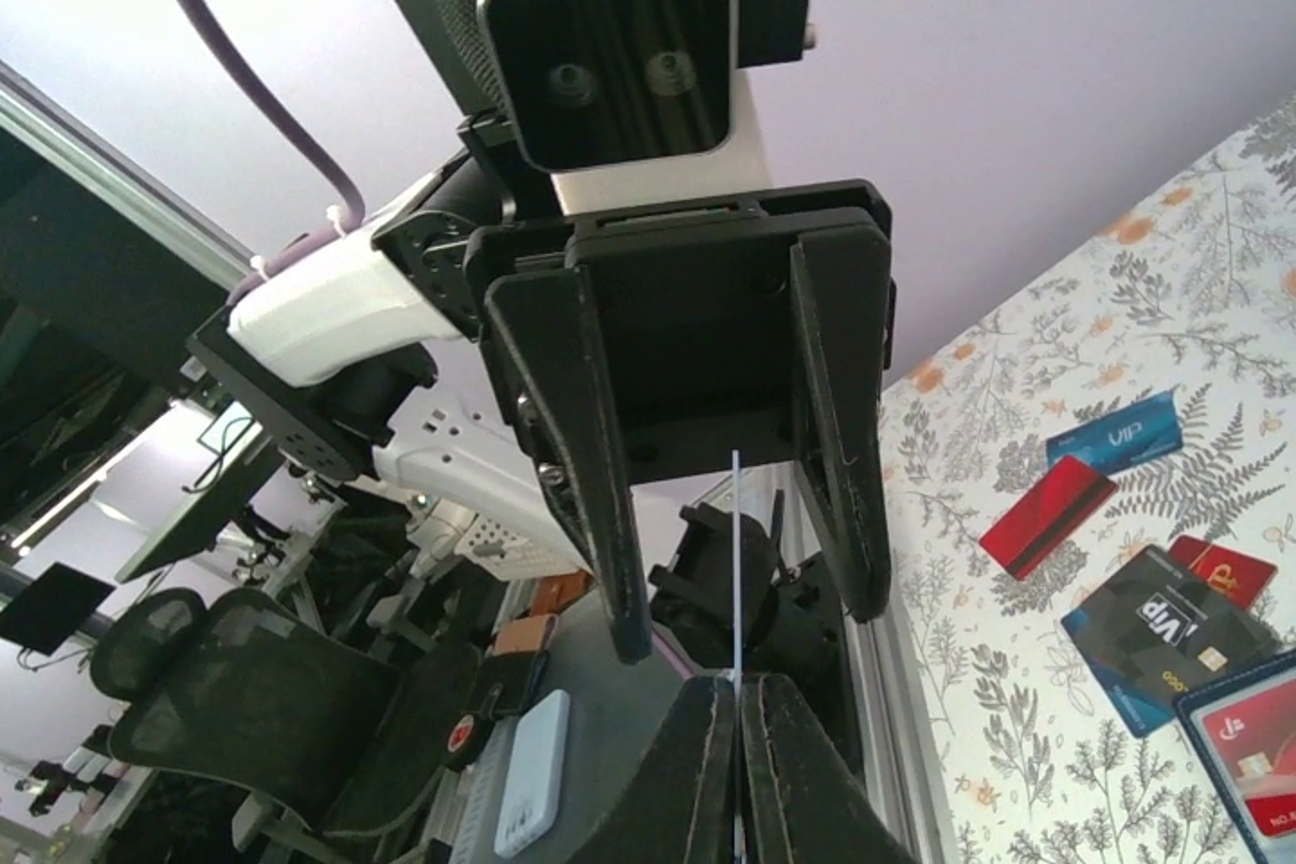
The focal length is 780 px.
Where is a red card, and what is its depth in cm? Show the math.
Pixel: (1237, 575)
Edge pixels: (1185, 535), (1262, 589)
Span in pixels = √((1262 − 1185)² + (589 − 535)²) = 94 px
Real span ≈ 4.7 cm
Distance = focal length × real span / span in pixels = 780 × 4.7 / 94 = 39.0 cm
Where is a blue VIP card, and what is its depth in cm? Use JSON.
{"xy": [1131, 436], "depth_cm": 49.2}
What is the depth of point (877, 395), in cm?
14.6
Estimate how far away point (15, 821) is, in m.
2.54
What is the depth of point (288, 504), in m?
3.49
